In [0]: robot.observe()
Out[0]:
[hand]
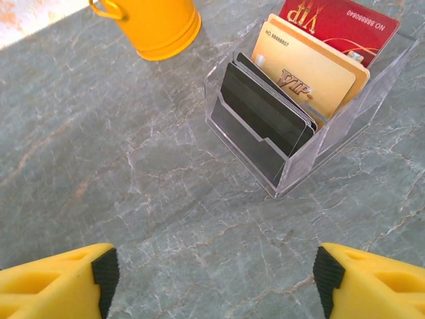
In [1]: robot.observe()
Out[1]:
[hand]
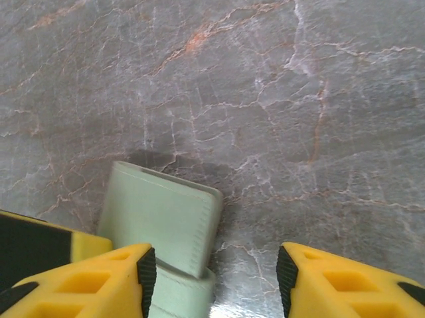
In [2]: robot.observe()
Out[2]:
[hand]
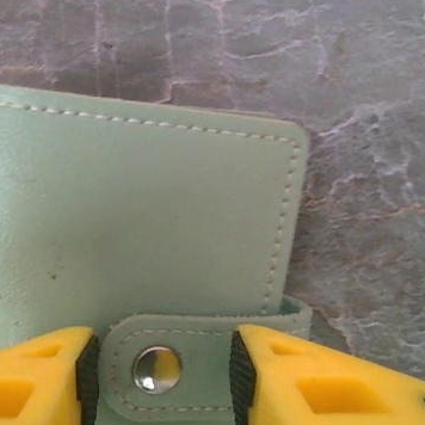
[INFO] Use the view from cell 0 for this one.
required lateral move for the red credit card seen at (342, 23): right
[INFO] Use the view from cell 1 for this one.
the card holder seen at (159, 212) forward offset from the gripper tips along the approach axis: 39 mm
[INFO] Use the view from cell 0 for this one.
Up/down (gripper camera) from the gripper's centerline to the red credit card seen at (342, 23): up
